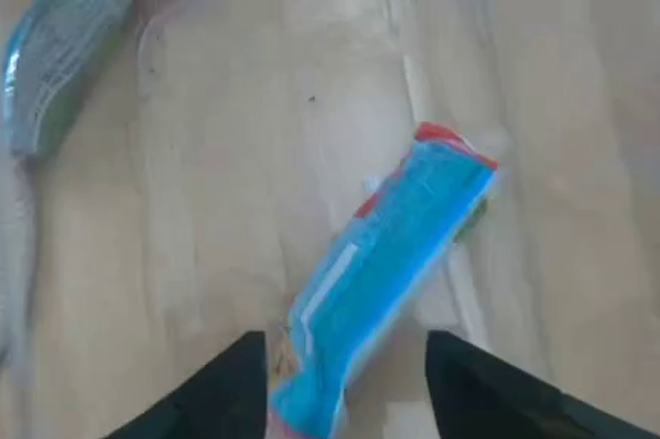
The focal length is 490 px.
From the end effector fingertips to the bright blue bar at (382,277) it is 6.4cm.
